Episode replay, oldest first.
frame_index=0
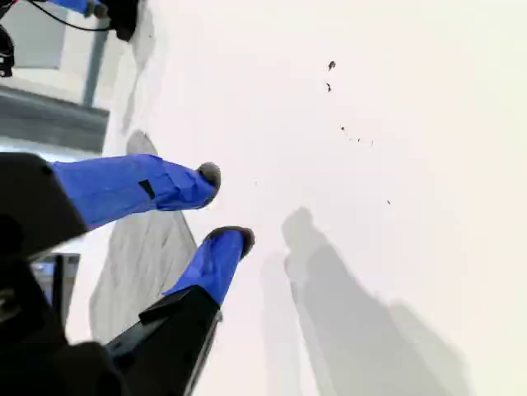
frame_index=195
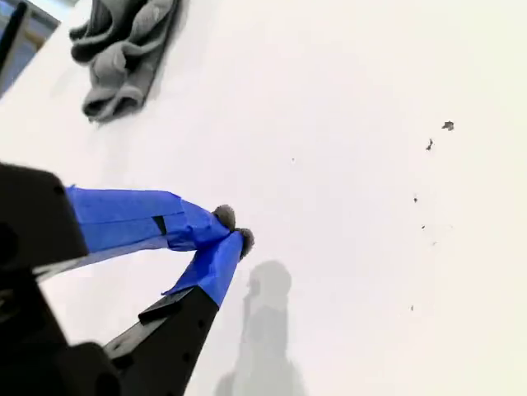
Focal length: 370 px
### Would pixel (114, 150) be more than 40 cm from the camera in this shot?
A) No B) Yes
A)

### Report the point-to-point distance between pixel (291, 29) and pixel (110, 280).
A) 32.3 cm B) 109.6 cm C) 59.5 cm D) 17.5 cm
D)

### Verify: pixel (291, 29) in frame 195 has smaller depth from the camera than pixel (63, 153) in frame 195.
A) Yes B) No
A)

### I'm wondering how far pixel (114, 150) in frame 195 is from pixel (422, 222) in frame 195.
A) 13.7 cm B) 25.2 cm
B)

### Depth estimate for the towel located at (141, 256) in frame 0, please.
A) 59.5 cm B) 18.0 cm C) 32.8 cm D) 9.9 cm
C)

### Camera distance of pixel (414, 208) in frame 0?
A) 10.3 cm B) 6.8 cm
A)

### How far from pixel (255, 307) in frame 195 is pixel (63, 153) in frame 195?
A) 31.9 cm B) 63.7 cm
A)

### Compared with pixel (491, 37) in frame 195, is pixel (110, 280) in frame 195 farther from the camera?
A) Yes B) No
A)

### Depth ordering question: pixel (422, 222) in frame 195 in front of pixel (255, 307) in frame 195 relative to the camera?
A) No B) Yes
B)

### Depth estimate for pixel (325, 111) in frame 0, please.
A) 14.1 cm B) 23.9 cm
A)

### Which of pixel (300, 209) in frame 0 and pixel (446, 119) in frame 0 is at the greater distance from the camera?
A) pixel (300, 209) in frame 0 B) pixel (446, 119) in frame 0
A)

